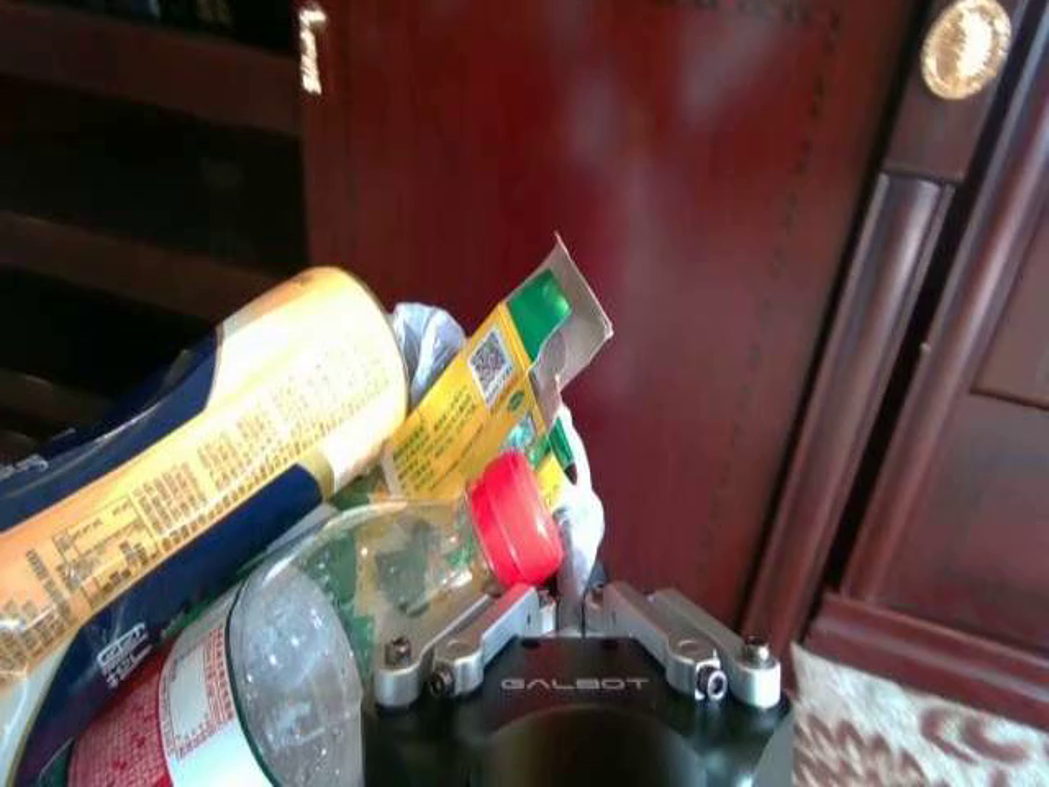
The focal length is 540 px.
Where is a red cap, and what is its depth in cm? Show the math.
Pixel: (518, 533)
Edge pixels: (479, 537), (545, 508)
Apparent span = sqrt((545 - 479)^2 + (537 - 508)^2) = 72 px
True span ≈ 2.2 cm
Distance from the camera = focal length * true span / apparent span = 540 * 2.2 / 72 = 16.5 cm
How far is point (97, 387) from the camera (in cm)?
66.9
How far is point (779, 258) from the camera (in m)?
0.420
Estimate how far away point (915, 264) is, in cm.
39.5
